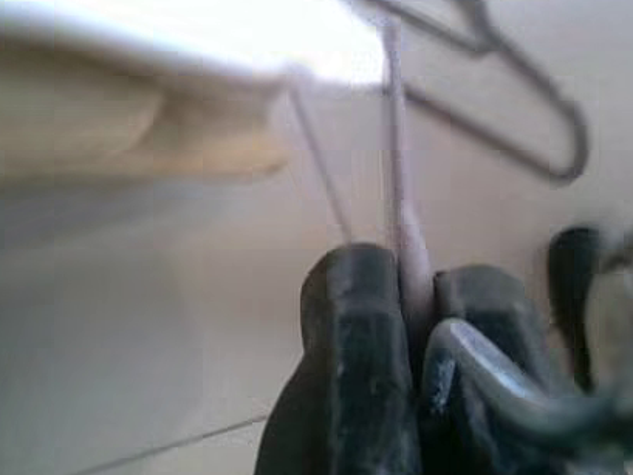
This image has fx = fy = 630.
I want to know how far the surface at (x=486, y=96) is from the camera. Report lengths in centimeters.
58.8
What's nearer the camera in this picture, the surface at (x=56, y=437) or the surface at (x=468, y=342)?
surface at (x=468, y=342)
Please tell me the depth of the surface at (x=341, y=273) as seen from the camera. Report lengths in centimeters.
8.9
Which of the surface at (x=11, y=330) and the surface at (x=457, y=146) is the camera farther from?
surface at (x=11, y=330)
Distance of the surface at (x=502, y=328) from the lens? Report lengths in centimeters.
7.2
Measure the straight-line distance from the surface at (x=11, y=330) to the surface at (x=468, y=342). Report lengths in centimeters.
90.5
Let me check the distance from the surface at (x=56, y=437) to the surface at (x=502, y=328). Report lengths in centimeters.
88.6
Next, the distance between the surface at (x=486, y=96) and the surface at (x=457, y=146). Report lengths in centimeters.
5.4
